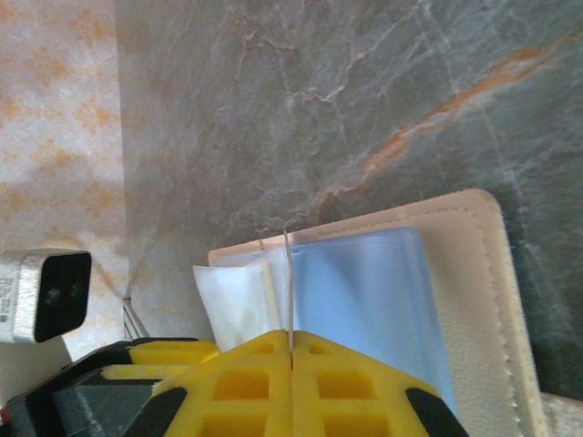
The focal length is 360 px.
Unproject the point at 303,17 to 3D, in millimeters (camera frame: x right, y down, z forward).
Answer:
(3, -71, 128)

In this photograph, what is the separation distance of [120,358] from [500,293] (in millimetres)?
199

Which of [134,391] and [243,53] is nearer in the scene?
[134,391]

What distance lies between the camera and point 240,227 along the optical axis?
0.185 m

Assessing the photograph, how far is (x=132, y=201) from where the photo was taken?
486 mm

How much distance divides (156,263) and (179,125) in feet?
0.565

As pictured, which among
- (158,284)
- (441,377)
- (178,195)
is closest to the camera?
(441,377)

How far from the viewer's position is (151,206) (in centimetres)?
37.8

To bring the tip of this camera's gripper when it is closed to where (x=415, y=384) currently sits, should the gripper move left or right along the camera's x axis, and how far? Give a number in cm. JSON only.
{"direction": "right", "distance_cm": 2.2}

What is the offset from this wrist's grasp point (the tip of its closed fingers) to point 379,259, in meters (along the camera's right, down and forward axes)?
(0.024, -0.022, 0.008)

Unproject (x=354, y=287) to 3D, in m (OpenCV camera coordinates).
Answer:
(0.019, 0.022, 0.111)

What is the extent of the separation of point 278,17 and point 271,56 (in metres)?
0.015

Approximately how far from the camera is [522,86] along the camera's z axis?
0.226 feet

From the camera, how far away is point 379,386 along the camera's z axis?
2.58 inches

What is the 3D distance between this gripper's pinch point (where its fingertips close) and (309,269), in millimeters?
41

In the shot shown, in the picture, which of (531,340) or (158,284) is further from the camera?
(158,284)

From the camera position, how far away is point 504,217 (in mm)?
73

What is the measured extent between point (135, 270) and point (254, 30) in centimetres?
43.9

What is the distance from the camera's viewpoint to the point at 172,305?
1.062 ft

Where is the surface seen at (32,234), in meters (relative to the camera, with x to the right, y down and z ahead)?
(-0.420, 0.030, 0.563)

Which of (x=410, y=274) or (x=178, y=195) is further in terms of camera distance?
(x=178, y=195)

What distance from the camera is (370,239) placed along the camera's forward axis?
0.104 meters

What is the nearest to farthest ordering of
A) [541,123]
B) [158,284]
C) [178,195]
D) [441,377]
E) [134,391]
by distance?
[541,123], [441,377], [134,391], [178,195], [158,284]

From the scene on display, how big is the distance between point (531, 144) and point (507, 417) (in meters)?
0.056

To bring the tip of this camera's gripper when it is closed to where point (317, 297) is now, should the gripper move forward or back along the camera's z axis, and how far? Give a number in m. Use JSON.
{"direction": "forward", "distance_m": 0.035}

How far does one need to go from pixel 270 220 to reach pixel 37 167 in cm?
57.3

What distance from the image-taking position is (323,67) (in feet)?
0.393
